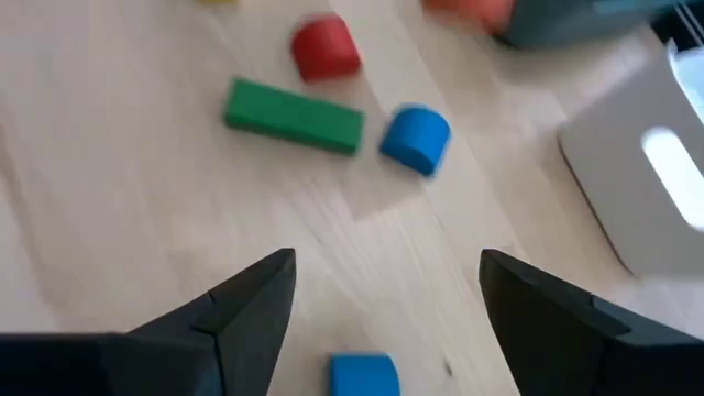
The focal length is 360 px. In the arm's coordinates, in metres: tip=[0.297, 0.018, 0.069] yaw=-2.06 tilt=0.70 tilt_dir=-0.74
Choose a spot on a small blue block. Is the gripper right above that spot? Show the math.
Small blue block: at (363, 377)
Spot straight below the gripper: (341, 281)
Gap right in the picture ≈ 0.007 m
Gap up in the picture ≈ -0.044 m
Picture right, in the arm's axes = (cos(yaw), sin(yaw)) = (cos(-2.06), sin(-2.06)) = (-0.470, -0.883)
Picture up, in the arm's axes = (-sin(yaw), cos(yaw)) = (0.883, -0.470)
Move = gap right × picture right + gap up × picture up = 0.007 × (-0.470, -0.883) + (-0.044) × (0.883, -0.470) = (-0.042, 0.014) m
Target = tip + move = (0.297, 0.018) + (-0.042, 0.014) = (0.255, 0.032) m
Length of the move = √((-0.042)² + 0.014²) = 0.044 m
Lined up (within 0.02 m)? 0.044 ≥ 0.02, so no
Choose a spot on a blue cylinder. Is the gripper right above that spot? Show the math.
Blue cylinder: at (417, 136)
Spot straight below the gripper: (341, 281)
Gap right in the picture ≈ 0.039 m
Gap up in the picture ≈ 0.078 m
Picture right, in the arm's axes = (cos(yaw), sin(yaw)) = (cos(-2.06), sin(-2.06)) = (-0.470, -0.883)
Picture up, in the arm's axes = (-sin(yaw), cos(yaw)) = (0.883, -0.470)
Move = gap right × picture right + gap up × picture up = 0.039 × (-0.470, -0.883) + 0.078 × (0.883, -0.470) = (0.051, -0.071) m
Target = tip + move = (0.297, 0.018) + (0.051, -0.071) = (0.348, -0.053) m
Length of the move = √(0.051² + (-0.071)²) = 0.087 m
Lined up (within 0.02 m)? 0.087 ≥ 0.02, so no
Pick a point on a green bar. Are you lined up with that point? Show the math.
Green bar: at (294, 114)
Spot straight below the gripper: (341, 281)
Gap right in the picture ≈ -0.030 m
Gap up in the picture ≈ 0.085 m
Picture right, in the arm's axes = (cos(yaw), sin(yaw)) = (cos(-2.06), sin(-2.06)) = (-0.470, -0.883)
Picture up, in the arm's axes = (-sin(yaw), cos(yaw)) = (0.883, -0.470)
Move = gap right × picture right + gap up × picture up = -0.030 × (-0.470, -0.883) + 0.085 × (0.883, -0.470) = (0.089, -0.013) m
Target = tip + move = (0.297, 0.018) + (0.089, -0.013) = (0.386, 0.005) m
Length of the move = √(0.089² + (-0.013)²) = 0.090 m
Lined up (within 0.02 m)? 0.090 ≥ 0.02, so no
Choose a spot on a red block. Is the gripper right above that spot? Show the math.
Red block: at (325, 47)
Spot straight below the gripper: (341, 281)
Gap right in the picture ≈ -0.016 m
Gap up in the picture ≈ 0.128 m
Picture right, in the arm's axes = (cos(yaw), sin(yaw)) = (cos(-2.06), sin(-2.06)) = (-0.470, -0.883)
Picture up, in the arm's axes = (-sin(yaw), cos(yaw)) = (0.883, -0.470)
Move = gap right × picture right + gap up × picture up = -0.016 × (-0.470, -0.883) + 0.128 × (0.883, -0.470) = (0.121, -0.046) m
Target = tip + move = (0.297, 0.018) + (0.121, -0.046) = (0.418, -0.028) m
Length of the move = √(0.121² + (-0.046)²) = 0.129 m
Lined up (within 0.02 m)? 0.129 ≥ 0.02, so no
